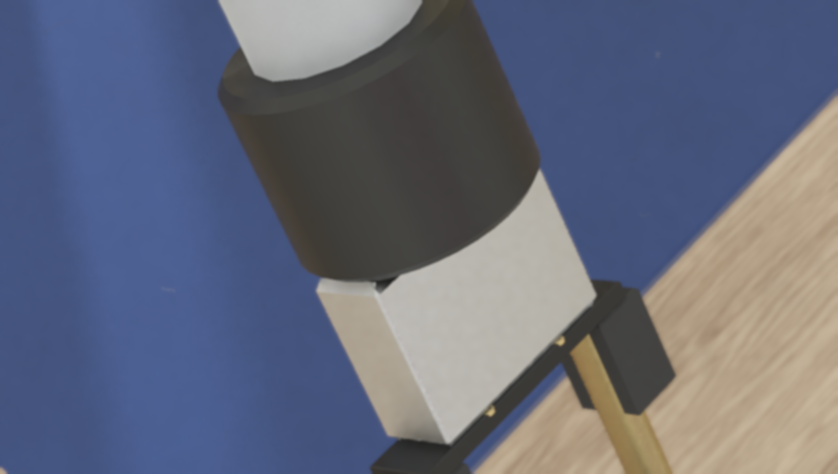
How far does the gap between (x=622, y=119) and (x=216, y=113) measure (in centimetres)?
15.3

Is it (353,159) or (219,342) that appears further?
(219,342)

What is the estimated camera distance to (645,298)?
1.770m

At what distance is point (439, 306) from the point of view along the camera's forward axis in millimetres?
802

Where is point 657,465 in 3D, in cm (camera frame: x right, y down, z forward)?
(7.3, 7.0, 87.7)

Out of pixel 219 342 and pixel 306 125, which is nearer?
pixel 306 125

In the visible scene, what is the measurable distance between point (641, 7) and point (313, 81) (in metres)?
0.357

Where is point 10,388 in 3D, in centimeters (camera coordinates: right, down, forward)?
(-15.2, 5.6, 107.0)

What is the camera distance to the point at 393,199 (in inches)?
30.34

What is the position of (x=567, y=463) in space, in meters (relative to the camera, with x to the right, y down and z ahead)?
(0.090, 0.138, 1.749)

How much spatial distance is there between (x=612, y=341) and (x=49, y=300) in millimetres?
296

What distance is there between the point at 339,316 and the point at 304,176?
5.0 centimetres

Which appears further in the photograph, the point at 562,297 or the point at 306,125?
the point at 562,297

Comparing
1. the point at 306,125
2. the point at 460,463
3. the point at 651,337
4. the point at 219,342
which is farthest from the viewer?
the point at 219,342

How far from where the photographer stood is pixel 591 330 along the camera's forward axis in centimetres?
84.7

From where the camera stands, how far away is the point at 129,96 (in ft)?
3.585

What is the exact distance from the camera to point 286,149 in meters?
0.770

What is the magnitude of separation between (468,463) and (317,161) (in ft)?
1.040

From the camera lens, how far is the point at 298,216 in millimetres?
785

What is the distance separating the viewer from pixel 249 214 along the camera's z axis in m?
1.083

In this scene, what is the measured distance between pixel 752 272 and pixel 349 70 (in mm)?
1039

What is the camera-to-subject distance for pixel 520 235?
2.700 feet

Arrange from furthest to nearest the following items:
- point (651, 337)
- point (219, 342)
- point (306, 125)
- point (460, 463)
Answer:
point (219, 342) > point (651, 337) > point (460, 463) > point (306, 125)
